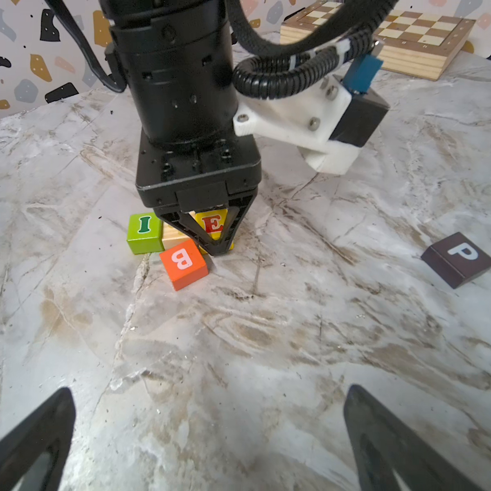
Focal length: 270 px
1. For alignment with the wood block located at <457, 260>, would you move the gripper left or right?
right
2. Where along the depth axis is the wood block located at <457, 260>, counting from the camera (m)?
0.195
